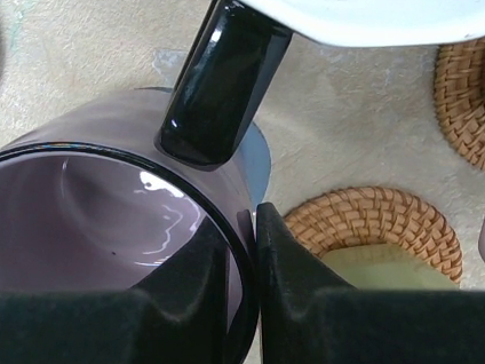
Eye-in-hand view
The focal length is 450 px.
What distance separates the mauve mug @ (77,207) from the camera in cm? Answer in JSON.
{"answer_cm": 17.3}
Should you shift left or right to be lined up with the mauve mug @ (77,207)? Answer in JSON.
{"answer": "left"}
